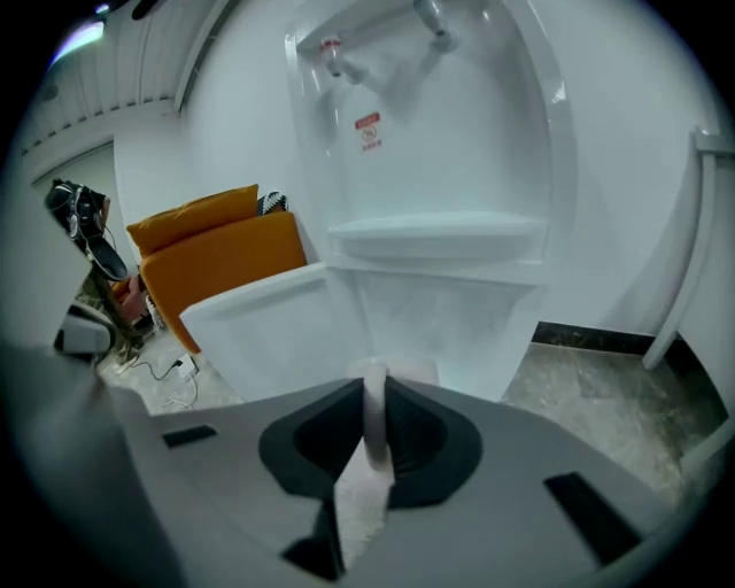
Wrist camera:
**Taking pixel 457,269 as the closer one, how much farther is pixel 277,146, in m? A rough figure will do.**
About 0.47 m.

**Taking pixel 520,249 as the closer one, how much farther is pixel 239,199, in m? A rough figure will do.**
About 0.46 m.

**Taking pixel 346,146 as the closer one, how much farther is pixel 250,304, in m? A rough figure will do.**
About 0.09 m.

